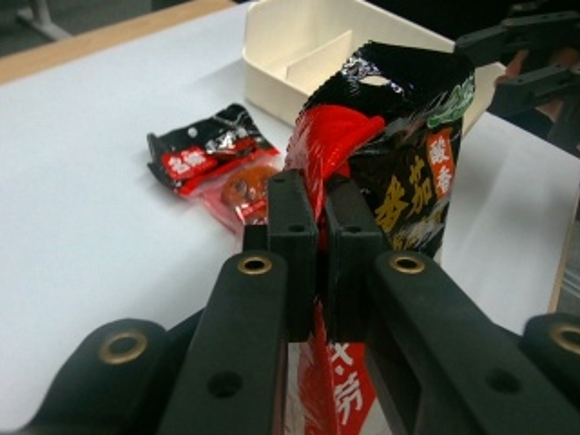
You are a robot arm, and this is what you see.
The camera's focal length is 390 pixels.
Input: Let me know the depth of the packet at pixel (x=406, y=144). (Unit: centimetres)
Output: Its depth is about 13.1 cm.
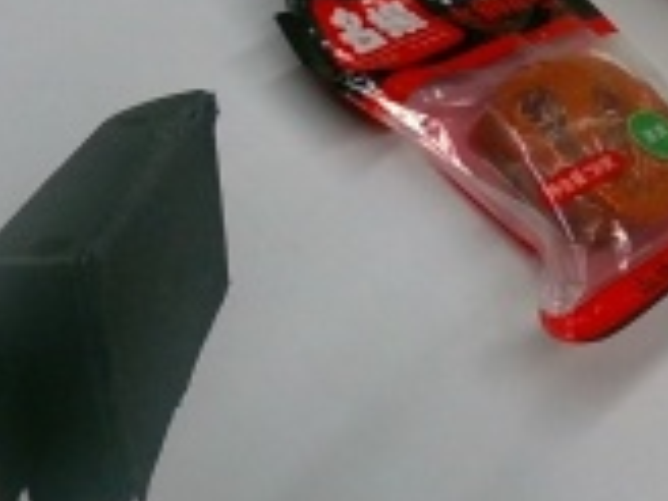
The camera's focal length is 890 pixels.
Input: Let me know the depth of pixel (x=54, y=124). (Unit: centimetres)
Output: Its depth is about 23.2 cm.
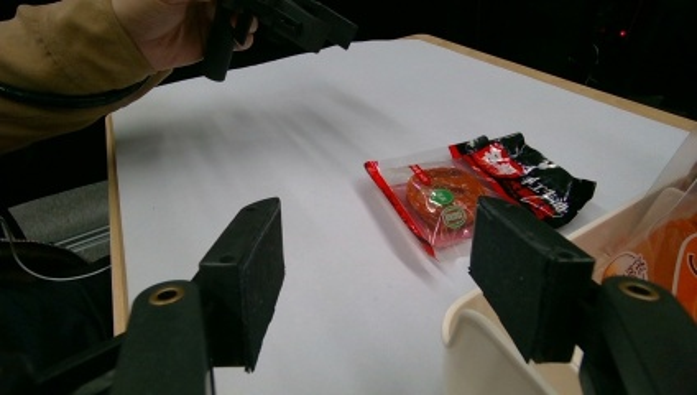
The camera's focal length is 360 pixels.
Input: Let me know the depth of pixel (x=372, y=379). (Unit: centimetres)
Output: Its depth is about 18.9 cm.
